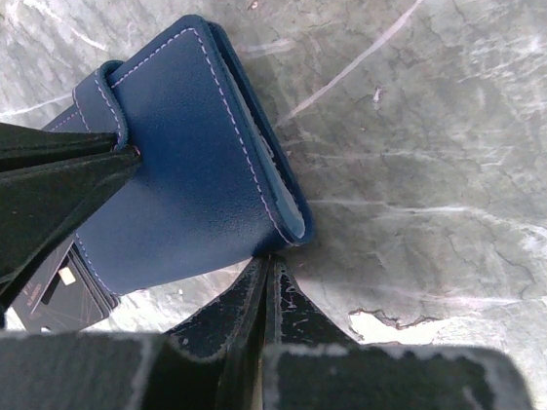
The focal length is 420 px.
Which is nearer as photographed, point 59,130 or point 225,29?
point 225,29

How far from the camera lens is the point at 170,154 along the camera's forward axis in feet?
0.47

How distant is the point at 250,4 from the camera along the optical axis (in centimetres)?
12.6

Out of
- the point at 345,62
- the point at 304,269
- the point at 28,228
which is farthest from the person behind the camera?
the point at 304,269

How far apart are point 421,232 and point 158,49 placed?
0.322 ft

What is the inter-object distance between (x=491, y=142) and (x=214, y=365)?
0.09m

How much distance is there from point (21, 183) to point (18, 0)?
11.4cm

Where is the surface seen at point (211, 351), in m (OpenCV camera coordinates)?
(-0.010, 0.024, 0.069)

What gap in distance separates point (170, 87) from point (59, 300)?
15.6 cm

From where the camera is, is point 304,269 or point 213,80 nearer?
point 213,80

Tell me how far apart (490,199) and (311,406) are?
0.10 m

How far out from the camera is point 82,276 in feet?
0.70

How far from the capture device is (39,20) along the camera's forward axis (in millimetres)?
172

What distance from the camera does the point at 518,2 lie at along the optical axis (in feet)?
0.31

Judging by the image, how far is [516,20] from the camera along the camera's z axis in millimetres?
95

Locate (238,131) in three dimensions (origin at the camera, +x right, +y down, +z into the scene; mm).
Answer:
(-10, -22, 127)

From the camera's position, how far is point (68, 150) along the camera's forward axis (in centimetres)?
12.3

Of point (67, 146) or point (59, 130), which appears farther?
point (59, 130)

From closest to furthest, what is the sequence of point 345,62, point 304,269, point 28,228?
point 28,228 → point 345,62 → point 304,269

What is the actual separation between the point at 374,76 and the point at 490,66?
1.13 inches

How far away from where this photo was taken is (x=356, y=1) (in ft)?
0.36

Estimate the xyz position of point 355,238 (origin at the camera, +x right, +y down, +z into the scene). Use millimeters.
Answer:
(26, 11, 134)

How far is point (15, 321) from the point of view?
27.6 centimetres
